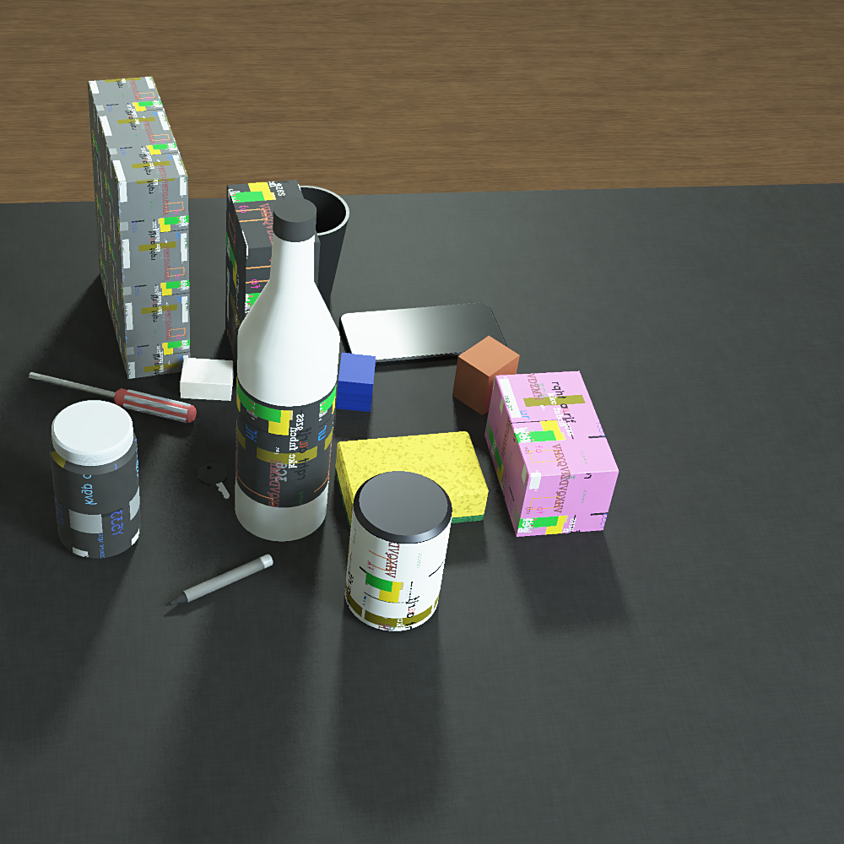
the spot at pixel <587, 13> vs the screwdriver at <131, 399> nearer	The screwdriver at <131, 399>
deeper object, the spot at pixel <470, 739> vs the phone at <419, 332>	The phone at <419, 332>
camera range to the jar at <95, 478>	3.6 feet
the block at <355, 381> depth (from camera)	4.3 feet
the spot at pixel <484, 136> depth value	10.7 feet
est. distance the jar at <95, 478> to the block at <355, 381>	0.9 feet
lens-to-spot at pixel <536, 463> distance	3.9 feet
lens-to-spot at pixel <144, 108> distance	4.1 feet
